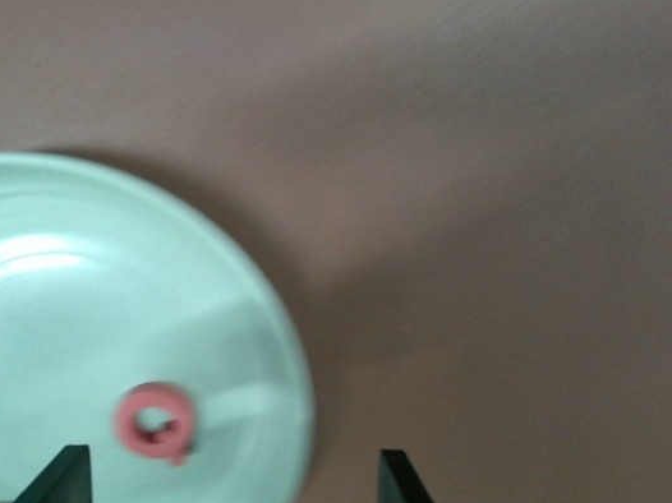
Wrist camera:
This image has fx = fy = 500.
**Locate the red letter with one point. Write absent for anything that's not in the picture.**
[157, 423]

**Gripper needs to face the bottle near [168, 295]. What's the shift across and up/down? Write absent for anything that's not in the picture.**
absent

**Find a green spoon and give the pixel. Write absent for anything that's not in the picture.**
absent

